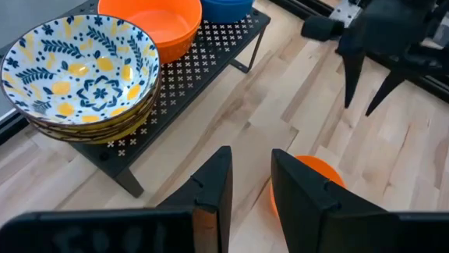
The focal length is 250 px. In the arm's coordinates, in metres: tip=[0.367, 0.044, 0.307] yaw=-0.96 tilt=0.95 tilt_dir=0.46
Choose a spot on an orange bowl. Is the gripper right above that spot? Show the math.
Orange bowl: pixel (150, 0)
Going straight down, the gripper lands at: (197, 243)
Error right in the picture ≈ -0.096 m
Error up in the picture ≈ 0.266 m
Picture right, in the arm's axes = (cos(yaw), sin(yaw)) = (cos(-0.96), sin(-0.96)) = (0.574, -0.819)
Picture up, in the arm's axes = (-sin(yaw), cos(yaw)) = (0.819, 0.574)
Move = error right × picture right + error up × picture up = -0.096 × (0.574, -0.819) + 0.266 × (0.819, 0.574) = (0.163, 0.231) m
New position = tip + move = (0.367, 0.044) + (0.163, 0.231) = (0.530, 0.275) m
Distance to move = √(0.163² + 0.231²) = 0.283 m
Lined up (within 0.02 m)? 0.283 ≥ 0.02, so no
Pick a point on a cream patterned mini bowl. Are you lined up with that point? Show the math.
Cream patterned mini bowl: pixel (79, 65)
Going straight down, the gripper lands at: (197, 243)
Error right in the picture ≈ -0.142 m
Error up in the picture ≈ 0.135 m
Picture right, in the arm's axes = (cos(yaw), sin(yaw)) = (cos(-0.96), sin(-0.96)) = (0.574, -0.819)
Picture up, in the arm's axes = (-sin(yaw), cos(yaw)) = (0.819, 0.574)
Move = error right × picture right + error up × picture up = -0.142 × (0.574, -0.819) + 0.135 × (0.819, 0.574) = (0.029, 0.194) m
New position = tip + move = (0.367, 0.044) + (0.029, 0.194) = (0.396, 0.238) m
Distance to move = √(0.029² + 0.194²) = 0.196 m
Lined up (within 0.02 m)? 0.196 ≥ 0.02, so no
